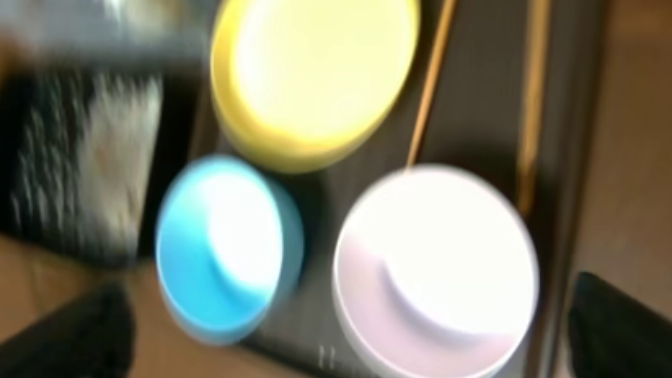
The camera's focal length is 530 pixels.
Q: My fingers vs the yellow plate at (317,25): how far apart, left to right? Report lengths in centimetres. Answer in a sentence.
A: The lateral offset of the yellow plate at (317,25) from the gripper fingertips is 2 cm left.
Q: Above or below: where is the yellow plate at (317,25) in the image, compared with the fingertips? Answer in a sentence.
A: In the image, the yellow plate at (317,25) is above the fingertips.
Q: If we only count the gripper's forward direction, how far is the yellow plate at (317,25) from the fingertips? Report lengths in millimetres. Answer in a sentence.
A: Measured along the approach axis, the fingertips are short of the yellow plate at (317,25) by 338 mm.
